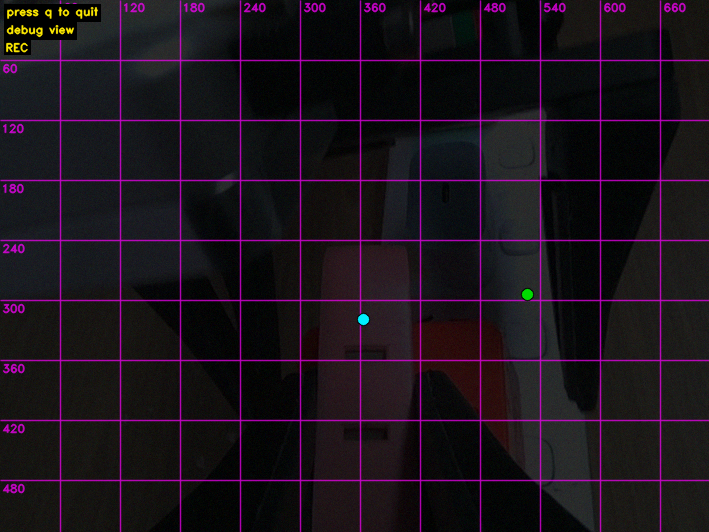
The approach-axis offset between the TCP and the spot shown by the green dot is 3.8 in.
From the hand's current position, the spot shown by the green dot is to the right.
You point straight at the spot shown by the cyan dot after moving 0.0 in left and 0.6 in up.
